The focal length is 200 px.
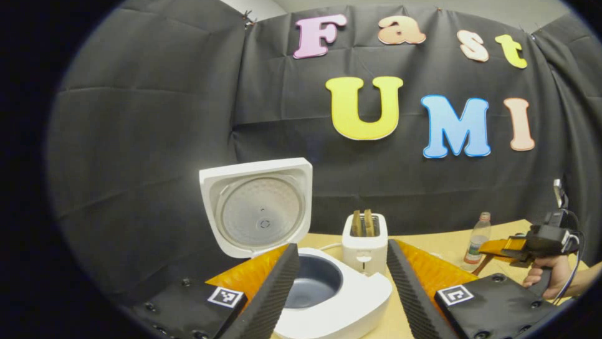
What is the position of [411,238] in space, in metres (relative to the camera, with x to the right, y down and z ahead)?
(0.477, 0.363, 0.740)

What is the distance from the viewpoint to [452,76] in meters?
0.642

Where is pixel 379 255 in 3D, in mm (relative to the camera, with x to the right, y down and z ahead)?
(216, 292, 497)

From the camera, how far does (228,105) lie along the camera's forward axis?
3.197 feet

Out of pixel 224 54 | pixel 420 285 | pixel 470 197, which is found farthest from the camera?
pixel 224 54

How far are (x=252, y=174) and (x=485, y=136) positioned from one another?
3.255 feet

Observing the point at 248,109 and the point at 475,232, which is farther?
the point at 248,109

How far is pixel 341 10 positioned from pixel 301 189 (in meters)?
1.154

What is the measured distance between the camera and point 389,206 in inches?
33.51

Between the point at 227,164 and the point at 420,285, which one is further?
the point at 227,164

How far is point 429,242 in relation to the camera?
2.173 ft

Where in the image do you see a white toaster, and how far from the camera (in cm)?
(364, 240), 52.5 cm

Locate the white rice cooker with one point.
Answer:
(339, 318)

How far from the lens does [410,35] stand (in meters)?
0.682

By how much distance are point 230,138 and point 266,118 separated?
0.229 meters

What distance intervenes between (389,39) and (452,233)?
44.96 inches

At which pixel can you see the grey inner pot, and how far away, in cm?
(314,280), 49.4 cm

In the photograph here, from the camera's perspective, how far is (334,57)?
2.760ft

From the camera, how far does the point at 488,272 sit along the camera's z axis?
34.6cm

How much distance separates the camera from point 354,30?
782mm
